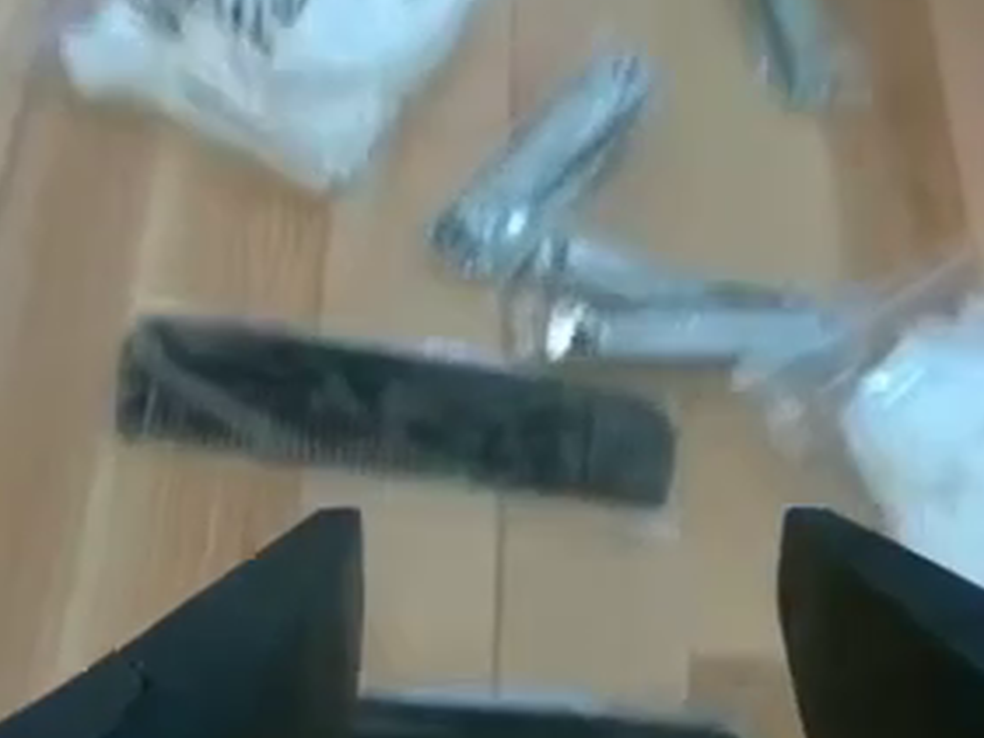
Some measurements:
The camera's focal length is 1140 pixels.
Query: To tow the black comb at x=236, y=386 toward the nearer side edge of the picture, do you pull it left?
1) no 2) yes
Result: 2) yes
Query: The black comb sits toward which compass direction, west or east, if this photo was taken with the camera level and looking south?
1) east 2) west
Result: 1) east
